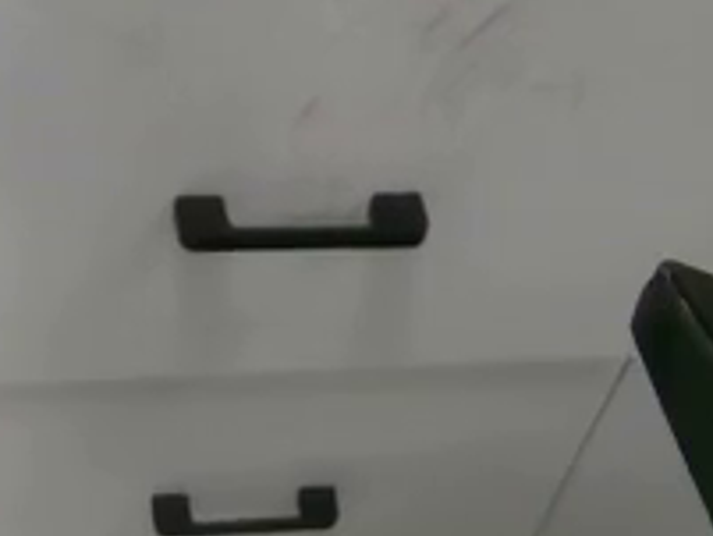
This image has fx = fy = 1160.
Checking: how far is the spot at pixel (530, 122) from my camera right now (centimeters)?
47.4
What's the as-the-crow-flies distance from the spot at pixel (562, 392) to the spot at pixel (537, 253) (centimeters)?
10.2
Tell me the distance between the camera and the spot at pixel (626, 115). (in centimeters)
48.5
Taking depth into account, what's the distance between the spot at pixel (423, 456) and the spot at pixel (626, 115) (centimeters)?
21.3
